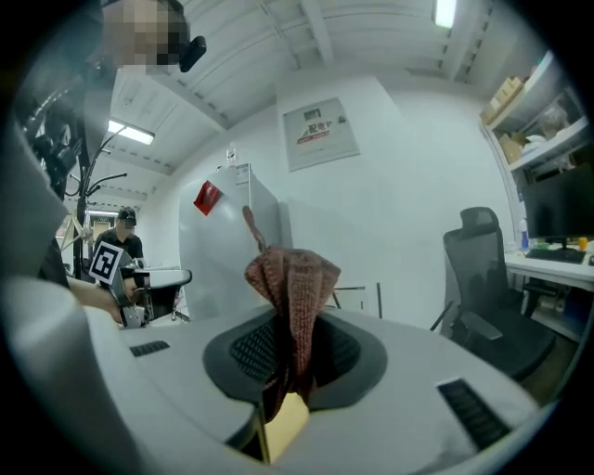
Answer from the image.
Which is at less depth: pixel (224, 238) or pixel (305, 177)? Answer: Pixel (224, 238).
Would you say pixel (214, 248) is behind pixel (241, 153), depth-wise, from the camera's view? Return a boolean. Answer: False
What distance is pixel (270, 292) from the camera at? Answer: 91 mm.
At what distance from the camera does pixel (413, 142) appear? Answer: 634 mm.
